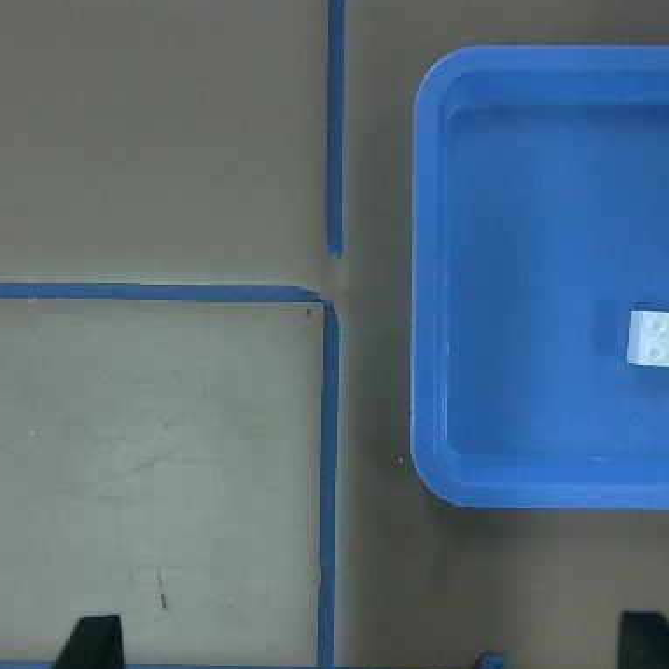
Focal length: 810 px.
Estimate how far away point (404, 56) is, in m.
0.50
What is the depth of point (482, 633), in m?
0.51
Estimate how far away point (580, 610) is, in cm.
51.0
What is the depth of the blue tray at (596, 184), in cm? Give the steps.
Real size ≈ 26.5 cm
Edge pixels: (639, 48), (639, 507)
Size in pixels = 507 − 48 = 459 px
Distance = focal length × real size ÷ size in pixels = 810 × 26.5 ÷ 459 = 46.8 cm
